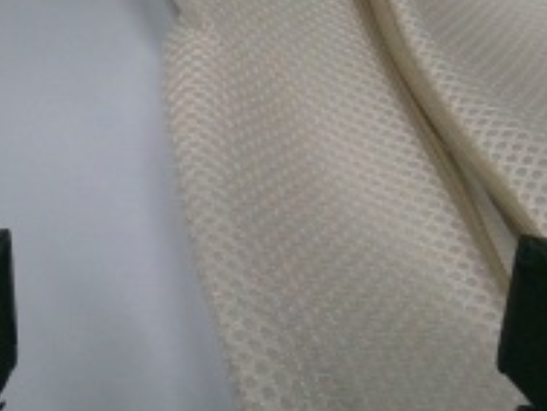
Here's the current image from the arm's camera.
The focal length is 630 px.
**Question:** Camera-to-spot at (314, 62) range?
**Answer:** Around 20.1 centimetres.

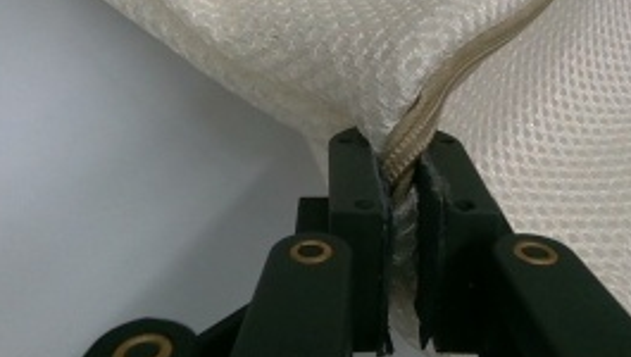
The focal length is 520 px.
**Question:** Camera-to-spot at (122, 222) range?
**Answer:** Around 14.6 centimetres.

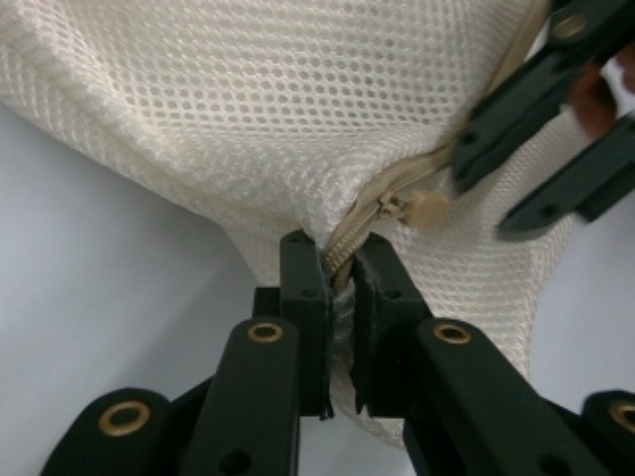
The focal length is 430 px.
**Question:** Camera-to-spot at (314, 139) range?
**Answer:** Around 14.0 centimetres.

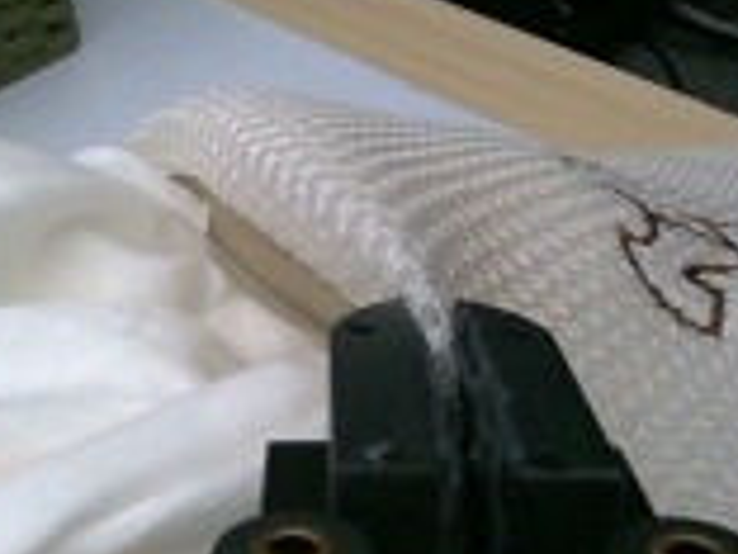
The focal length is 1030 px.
**Question:** Camera-to-spot at (546, 134) range?
**Answer:** Around 44.1 centimetres.

